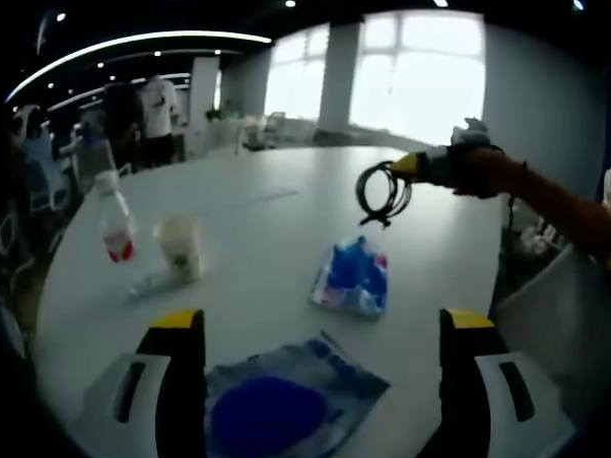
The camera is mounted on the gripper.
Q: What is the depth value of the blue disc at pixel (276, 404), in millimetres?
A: It's about 144 mm away.
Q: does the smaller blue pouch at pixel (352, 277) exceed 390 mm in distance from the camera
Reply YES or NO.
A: NO
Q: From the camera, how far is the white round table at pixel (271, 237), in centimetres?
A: Estimated at 40.6 cm.
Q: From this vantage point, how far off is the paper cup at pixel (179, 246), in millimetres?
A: I'd estimate 244 mm.
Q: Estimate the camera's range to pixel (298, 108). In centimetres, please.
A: 330.8 cm, roughly.
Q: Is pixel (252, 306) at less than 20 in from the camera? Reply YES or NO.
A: YES
